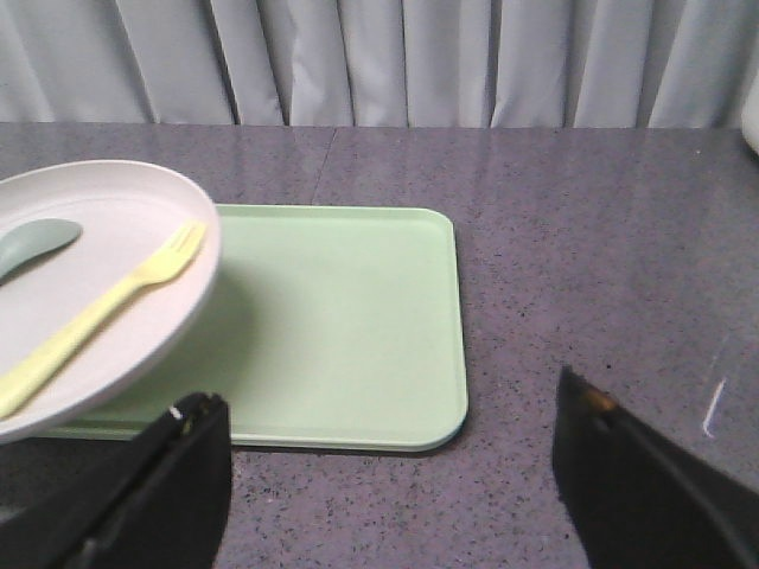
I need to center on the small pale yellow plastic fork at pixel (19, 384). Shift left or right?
left
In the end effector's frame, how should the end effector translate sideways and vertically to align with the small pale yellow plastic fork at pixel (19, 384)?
Move the gripper 19.7 cm to the left and 9.9 cm down.
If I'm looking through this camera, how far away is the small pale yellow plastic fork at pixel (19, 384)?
Close to 31.9 cm.
